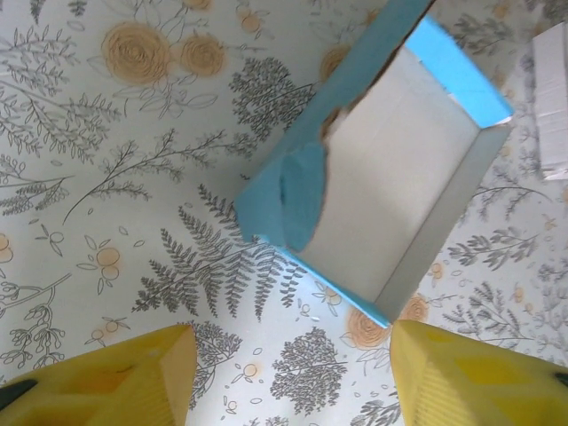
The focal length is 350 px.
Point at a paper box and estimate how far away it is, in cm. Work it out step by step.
Pixel: (361, 193)
Endpoints: (309, 269), (460, 50)
Span in the image = sqrt((460 - 309)^2 + (269 - 50)^2) = 266 px
Actual span ≈ 20.4 cm
Depth = focal length * actual span / span in the image = 350 * 20.4 / 266 = 26.8 cm
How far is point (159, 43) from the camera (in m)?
0.223
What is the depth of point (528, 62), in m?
0.328
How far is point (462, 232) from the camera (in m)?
0.301
